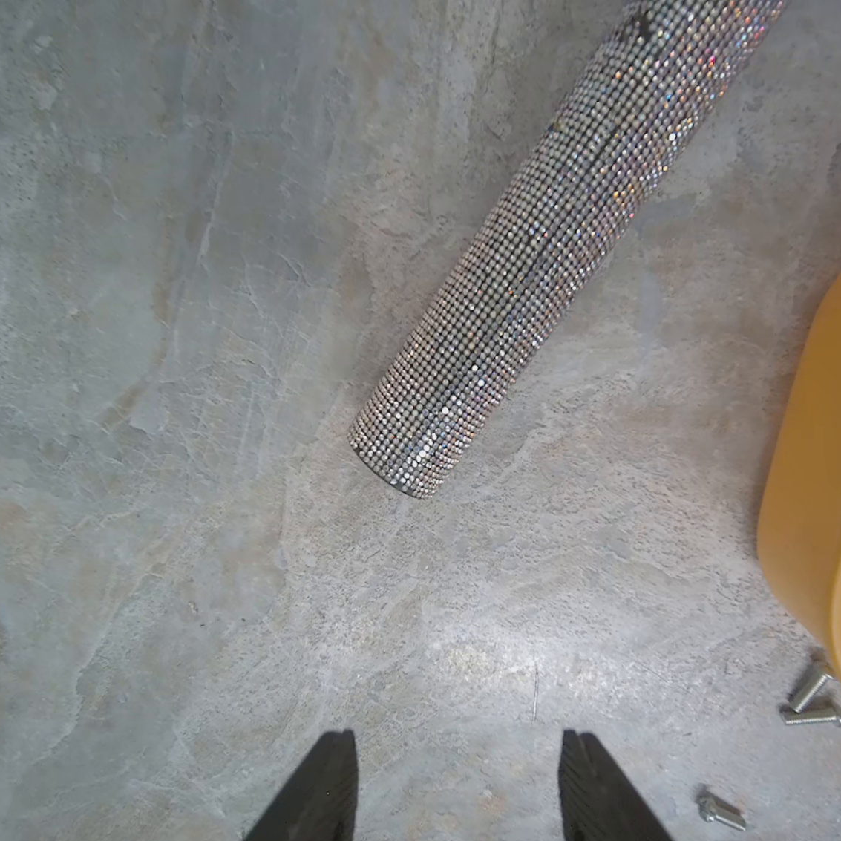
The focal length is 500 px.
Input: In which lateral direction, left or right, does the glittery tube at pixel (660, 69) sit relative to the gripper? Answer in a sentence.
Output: It's right for the glittery tube at pixel (660, 69).
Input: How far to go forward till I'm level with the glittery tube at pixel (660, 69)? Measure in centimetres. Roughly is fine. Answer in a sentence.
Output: It's 11 centimetres.
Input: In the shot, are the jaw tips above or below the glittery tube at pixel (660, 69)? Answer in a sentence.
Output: The jaw tips appear below the glittery tube at pixel (660, 69) in the shot.
